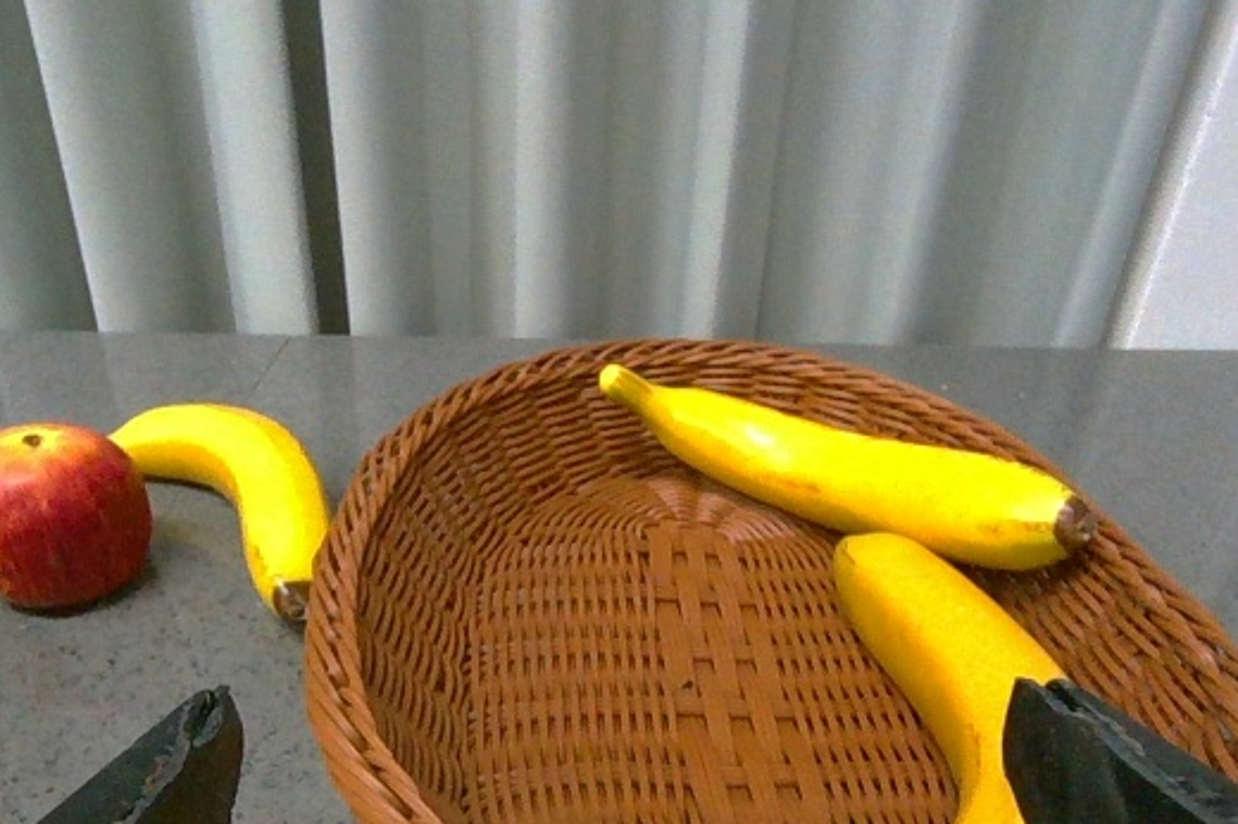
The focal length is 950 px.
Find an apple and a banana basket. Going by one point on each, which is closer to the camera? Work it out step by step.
Apple: at (48, 506), depth ≈ 34.9 cm
Banana basket: at (603, 715), depth ≈ 30.7 cm
Comparison: 30.7 < 34.9
Closer: banana basket
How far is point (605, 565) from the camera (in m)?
0.383
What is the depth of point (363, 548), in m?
0.303
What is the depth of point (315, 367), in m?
0.595
